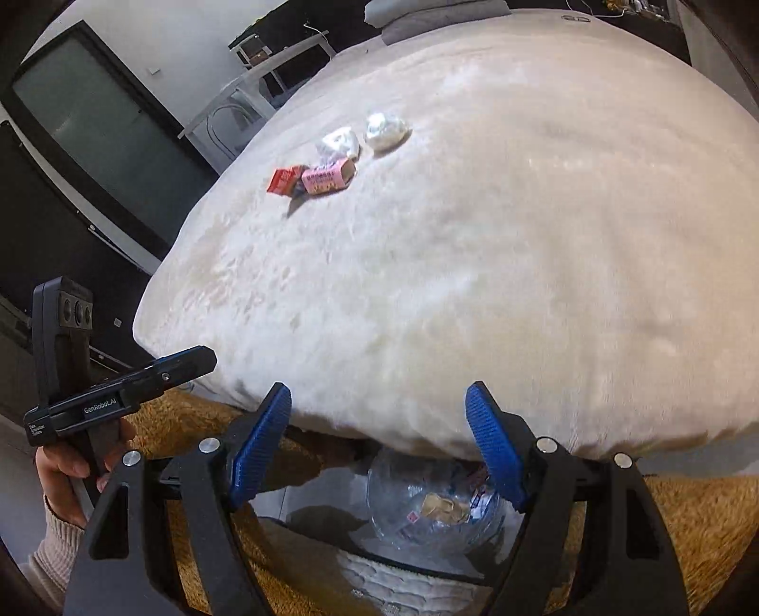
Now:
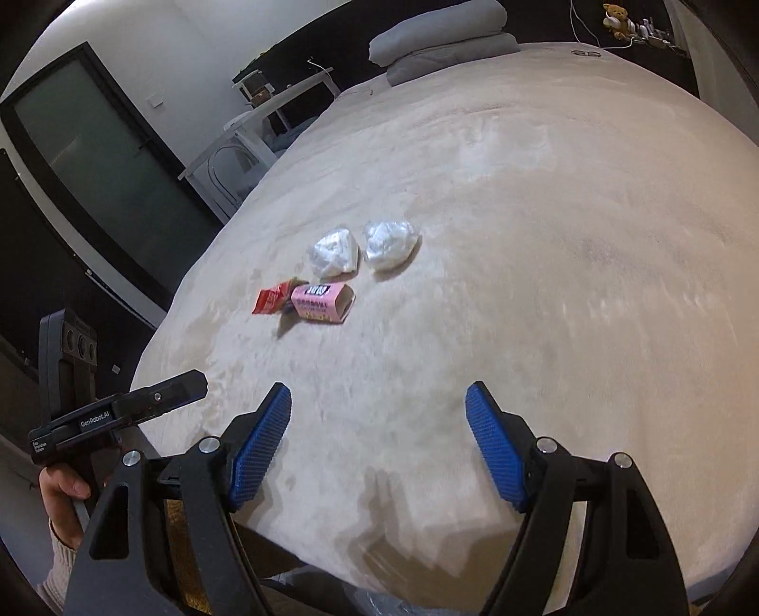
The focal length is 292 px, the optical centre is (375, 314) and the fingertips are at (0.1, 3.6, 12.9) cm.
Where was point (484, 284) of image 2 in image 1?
[463, 145]
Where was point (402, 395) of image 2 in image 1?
[399, 220]
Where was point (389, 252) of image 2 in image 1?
[385, 132]
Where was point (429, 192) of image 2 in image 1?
[418, 102]
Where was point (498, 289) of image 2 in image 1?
[476, 148]
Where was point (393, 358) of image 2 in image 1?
[390, 195]
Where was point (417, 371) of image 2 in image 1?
[411, 199]
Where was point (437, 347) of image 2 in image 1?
[426, 181]
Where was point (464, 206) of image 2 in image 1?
[448, 108]
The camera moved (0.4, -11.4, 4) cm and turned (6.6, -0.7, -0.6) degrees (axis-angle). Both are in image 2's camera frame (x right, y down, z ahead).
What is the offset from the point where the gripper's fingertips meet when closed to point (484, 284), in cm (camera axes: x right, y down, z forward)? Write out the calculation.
In image 1: (463, 145)
Lens distortion: too large to triangulate
Estimated depth: about 22.0 cm
Right of the camera: about 8.6 cm
Down from the camera: about -2.4 cm
From the fingertips = (right, down, depth) - fingertips = (8.6, -2.4, 22.0) - (0.1, 3.6, 12.9) = (8.5, -6.0, 9.1) cm
If I closed now, would that point be between the fingertips? no
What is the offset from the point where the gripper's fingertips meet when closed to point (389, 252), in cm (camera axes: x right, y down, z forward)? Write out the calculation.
In image 1: (385, 132)
Lens distortion: too large to triangulate
Estimated depth: about 26.1 cm
Right of the camera = (x - centre x) * depth / focal length = (389 - 375) * 26.1 / 292 = 1.3 cm
Down from the camera = (y - centre y) * depth / focal length = (252 - 314) * 26.1 / 292 = -5.5 cm
From the fingertips = (right, down, depth) - fingertips = (1.3, -5.5, 26.1) - (0.1, 3.6, 12.9) = (1.2, -9.1, 13.2) cm
If I closed now, would that point be between the fingertips? no
